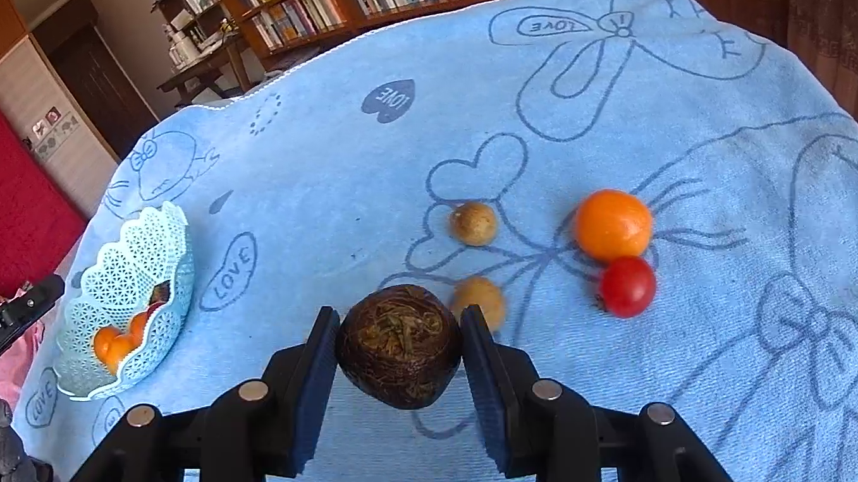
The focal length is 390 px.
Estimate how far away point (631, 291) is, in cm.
14.7
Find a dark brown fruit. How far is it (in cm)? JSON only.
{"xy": [398, 340], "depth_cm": 10.4}
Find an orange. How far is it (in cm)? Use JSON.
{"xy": [612, 223], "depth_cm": 16.9}
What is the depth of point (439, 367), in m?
0.104
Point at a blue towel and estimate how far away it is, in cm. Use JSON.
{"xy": [317, 189], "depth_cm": 33.4}
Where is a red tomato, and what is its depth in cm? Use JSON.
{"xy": [626, 292], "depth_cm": 14.8}
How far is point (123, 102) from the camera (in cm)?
440.6
